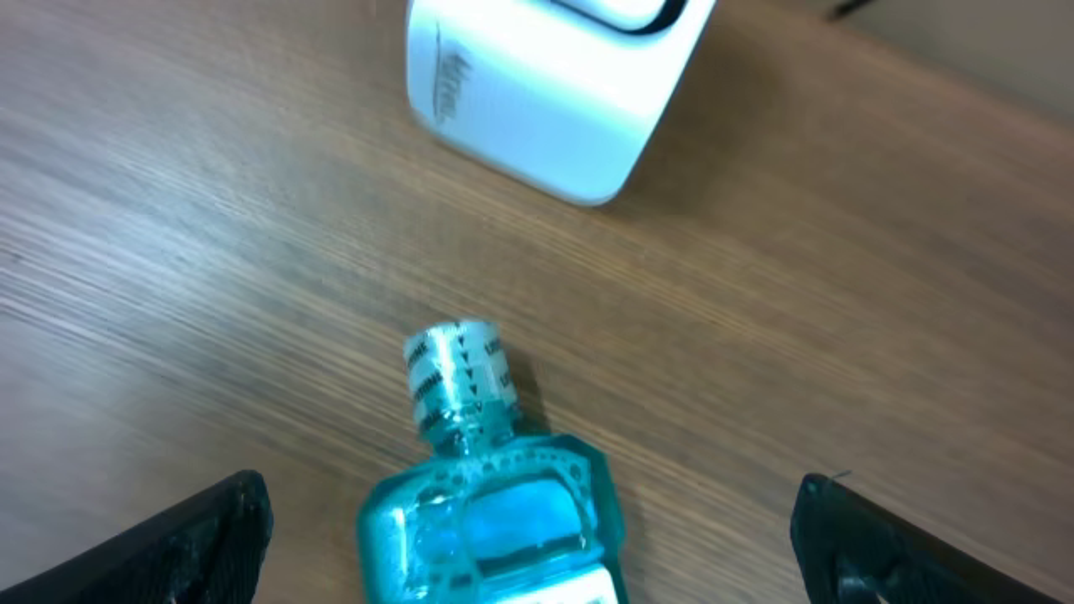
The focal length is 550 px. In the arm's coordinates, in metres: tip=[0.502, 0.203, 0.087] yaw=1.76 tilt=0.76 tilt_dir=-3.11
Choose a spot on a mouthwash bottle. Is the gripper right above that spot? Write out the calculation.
Mouthwash bottle: at (490, 527)
Where the gripper would land: (499, 494)
Offset right in the picture ≈ -0.003 m
Offset up in the picture ≈ -0.009 m
Picture right, in the arm's axes = (cos(yaw), sin(yaw)) = (cos(1.76), sin(1.76)) = (-0.188, 0.982)
Picture up, in the arm's axes = (-sin(yaw), cos(yaw)) = (-0.982, -0.188)
Move = offset right × picture right + offset up × picture up = -0.003 × (-0.188, 0.982) + (-0.009) × (-0.982, -0.188) = (0.009, -0.001) m
New position = tip + move = (0.502, 0.203) + (0.009, -0.001) = (0.511, 0.202) m
Distance to move = √(0.009² + (-0.001)²) = 0.009 m
Lined up (within 0.02 m)? 0.009 < 0.02, so yes
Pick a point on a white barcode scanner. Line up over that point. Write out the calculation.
White barcode scanner: at (542, 78)
Where the gripper would land: (499, 494)
Offset right in the picture ≈ 0.007 m
Offset up in the picture ≈ 0.124 m
Picture right, in the arm's axes = (cos(yaw), sin(yaw)) = (cos(1.76), sin(1.76)) = (-0.188, 0.982)
Picture up, in the arm's axes = (-sin(yaw), cos(yaw)) = (-0.982, -0.188)
Move = offset right × picture right + offset up × picture up = 0.007 × (-0.188, 0.982) + 0.124 × (-0.982, -0.188) = (-0.123, -0.016) m
New position = tip + move = (0.502, 0.203) + (-0.123, -0.016) = (0.379, 0.187) m
Distance to move = √((-0.123)² + (-0.016)²) = 0.124 m
Lined up before the move (within 0.02 m)? 0.124 ≥ 0.02, so no
